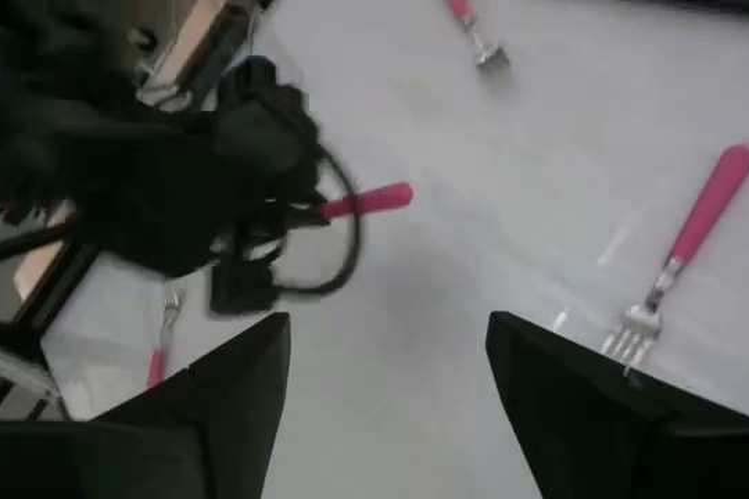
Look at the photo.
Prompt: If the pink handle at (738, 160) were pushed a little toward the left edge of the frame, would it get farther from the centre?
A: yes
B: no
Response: B

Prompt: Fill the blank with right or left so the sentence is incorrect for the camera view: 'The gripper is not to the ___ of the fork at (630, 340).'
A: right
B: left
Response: B

